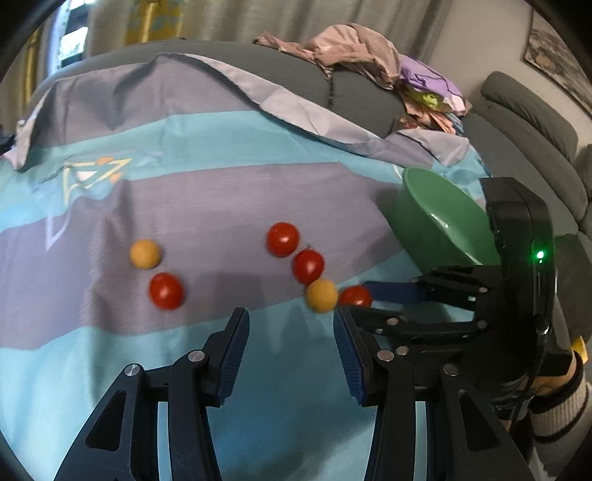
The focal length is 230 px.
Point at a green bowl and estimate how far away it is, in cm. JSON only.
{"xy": [439, 224], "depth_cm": 18.6}
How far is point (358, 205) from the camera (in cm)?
25.8
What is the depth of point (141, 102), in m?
0.284
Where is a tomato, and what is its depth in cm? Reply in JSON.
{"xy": [282, 236], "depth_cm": 20.0}
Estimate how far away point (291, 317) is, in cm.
17.6
